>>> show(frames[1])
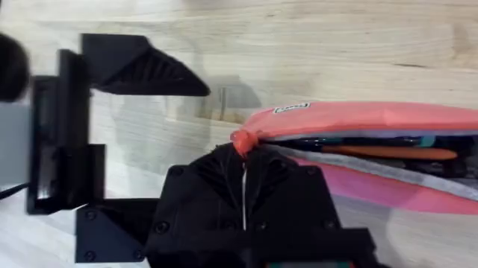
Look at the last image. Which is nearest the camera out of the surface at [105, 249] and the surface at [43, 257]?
the surface at [105, 249]
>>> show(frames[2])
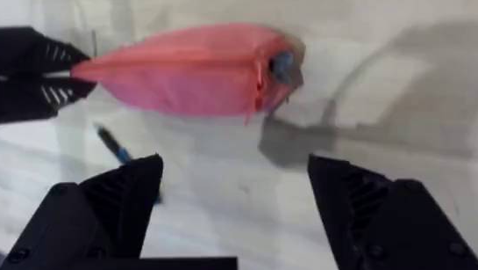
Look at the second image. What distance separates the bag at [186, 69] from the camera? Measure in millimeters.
about 280mm
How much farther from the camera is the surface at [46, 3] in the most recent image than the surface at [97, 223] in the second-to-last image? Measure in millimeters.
244mm
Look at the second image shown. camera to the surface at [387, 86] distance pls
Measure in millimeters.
about 295mm
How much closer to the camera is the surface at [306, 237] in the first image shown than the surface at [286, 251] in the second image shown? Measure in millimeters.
260mm
